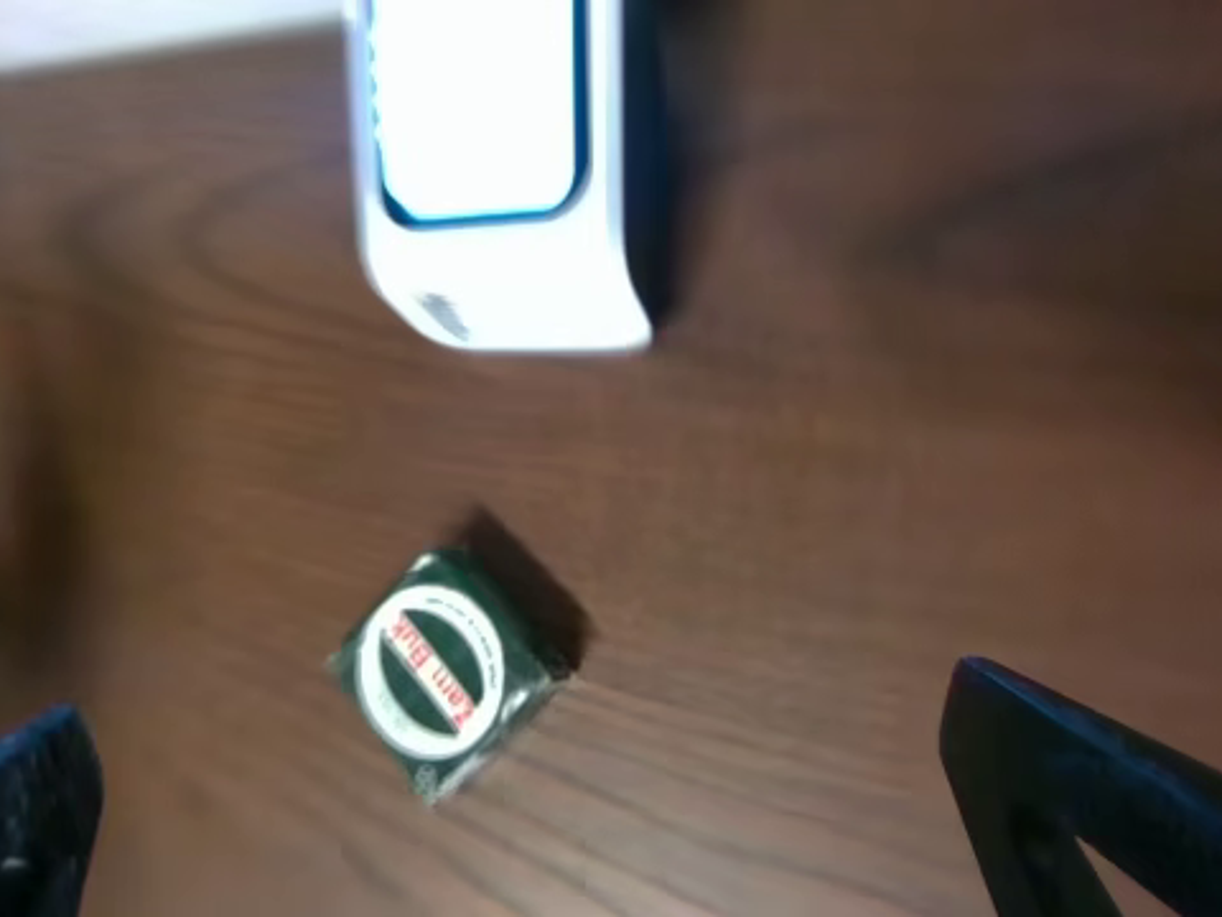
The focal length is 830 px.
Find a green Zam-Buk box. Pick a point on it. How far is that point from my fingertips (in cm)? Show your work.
Where the fingertips would meet: at (495, 758), depth ≈ 9.5 cm
Green Zam-Buk box: at (444, 671), depth ≈ 27.3 cm
Forward = object depth − fingertip depth = 27.3 − 9.5 = 17.8 cm
Right of the fingertips ≈ -1.7 cm
Down from the fingertips ≈ 3.7 cm
Straight-line distance = √(forward² + right² + down²) = √(17.8² + (-1.7)² + 3.7²) = 18.3 cm
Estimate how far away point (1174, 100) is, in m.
0.23
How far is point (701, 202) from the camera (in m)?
0.29
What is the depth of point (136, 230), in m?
0.41
